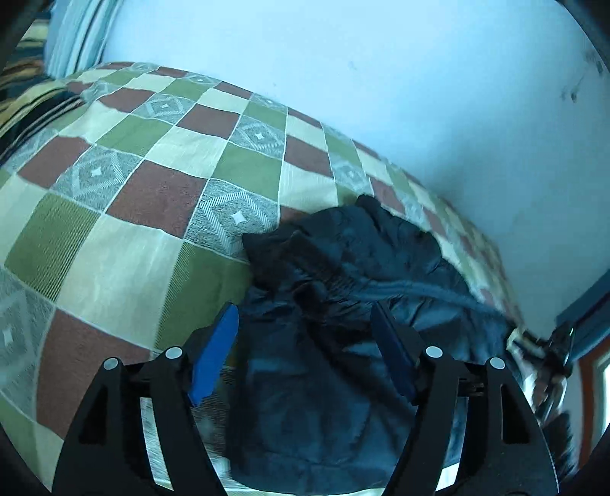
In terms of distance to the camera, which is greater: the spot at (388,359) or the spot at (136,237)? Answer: spot at (136,237)
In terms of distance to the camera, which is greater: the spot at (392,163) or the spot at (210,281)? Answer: spot at (392,163)
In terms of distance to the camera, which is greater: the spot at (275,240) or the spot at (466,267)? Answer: spot at (466,267)
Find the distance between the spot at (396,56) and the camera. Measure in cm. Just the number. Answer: 45.6
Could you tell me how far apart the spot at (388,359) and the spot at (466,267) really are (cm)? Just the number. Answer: 61.7
